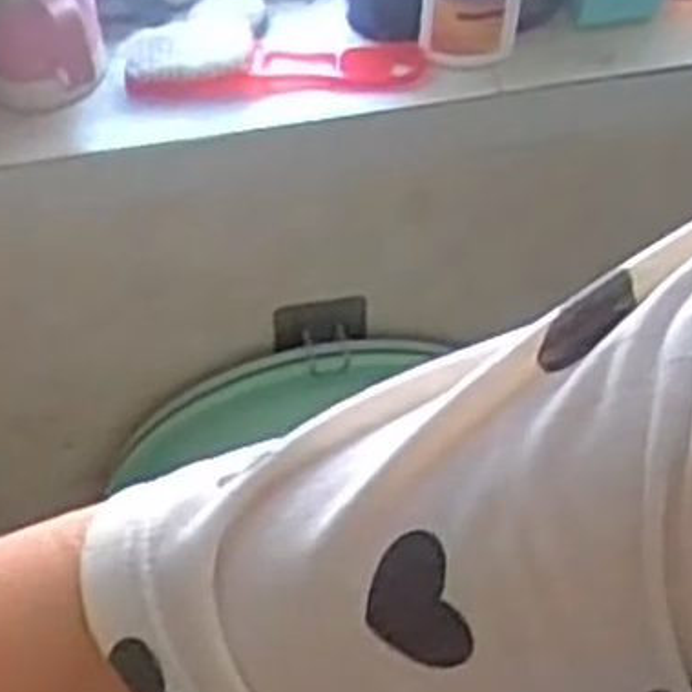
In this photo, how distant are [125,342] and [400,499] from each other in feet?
2.369

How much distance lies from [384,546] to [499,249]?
2.327 feet

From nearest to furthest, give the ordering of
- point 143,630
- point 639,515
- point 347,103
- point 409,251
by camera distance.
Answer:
point 639,515 < point 143,630 < point 347,103 < point 409,251

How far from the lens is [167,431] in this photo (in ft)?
3.279

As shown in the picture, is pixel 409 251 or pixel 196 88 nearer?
pixel 196 88

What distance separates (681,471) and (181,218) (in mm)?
680

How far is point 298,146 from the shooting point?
2.827 ft

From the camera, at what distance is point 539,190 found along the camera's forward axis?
3.028 ft

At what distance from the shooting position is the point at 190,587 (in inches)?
11.14

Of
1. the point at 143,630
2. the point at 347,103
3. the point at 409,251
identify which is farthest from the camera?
the point at 409,251

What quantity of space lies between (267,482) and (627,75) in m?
0.642

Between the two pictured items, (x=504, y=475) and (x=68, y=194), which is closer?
(x=504, y=475)

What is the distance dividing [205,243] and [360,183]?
116mm

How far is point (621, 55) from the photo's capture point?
873 millimetres

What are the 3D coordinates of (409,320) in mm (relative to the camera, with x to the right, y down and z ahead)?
(49, -19, 1007)

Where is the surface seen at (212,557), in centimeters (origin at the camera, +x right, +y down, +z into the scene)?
(-2.9, 4.6, 28.2)

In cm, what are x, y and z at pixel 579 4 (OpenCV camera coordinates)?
(15.5, -22.7, 88.5)

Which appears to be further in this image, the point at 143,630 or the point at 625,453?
the point at 143,630

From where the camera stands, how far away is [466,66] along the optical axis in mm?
865

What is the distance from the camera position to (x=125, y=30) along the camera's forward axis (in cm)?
96.2

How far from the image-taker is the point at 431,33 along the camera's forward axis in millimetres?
859

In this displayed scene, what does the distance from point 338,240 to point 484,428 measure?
0.670 m

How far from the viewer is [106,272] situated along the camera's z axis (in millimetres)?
918
